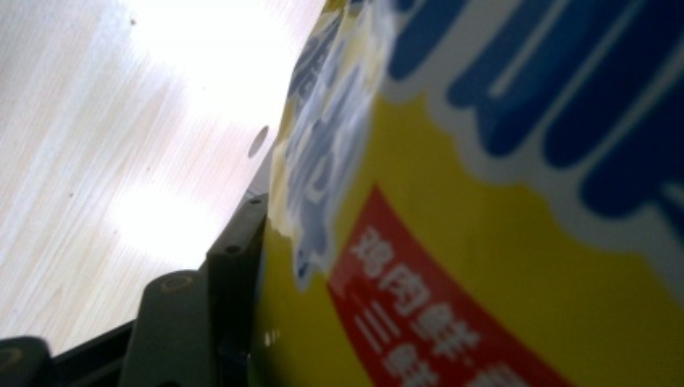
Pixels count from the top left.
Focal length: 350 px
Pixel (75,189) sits 19.6 cm from the camera.
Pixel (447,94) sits 4.9 cm from the camera.
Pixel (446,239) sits 4.9 cm from the camera.
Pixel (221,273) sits 8.5 cm from the camera.
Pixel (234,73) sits 29.4 cm from the camera.
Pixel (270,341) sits 7.6 cm from the camera.
